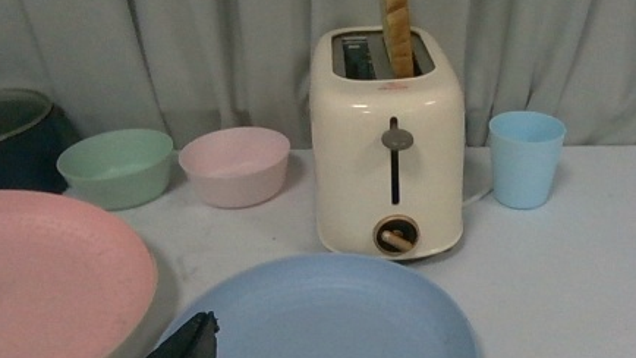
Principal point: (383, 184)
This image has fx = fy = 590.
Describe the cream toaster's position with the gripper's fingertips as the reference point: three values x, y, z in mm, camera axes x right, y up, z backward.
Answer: [-4, 63, -355]
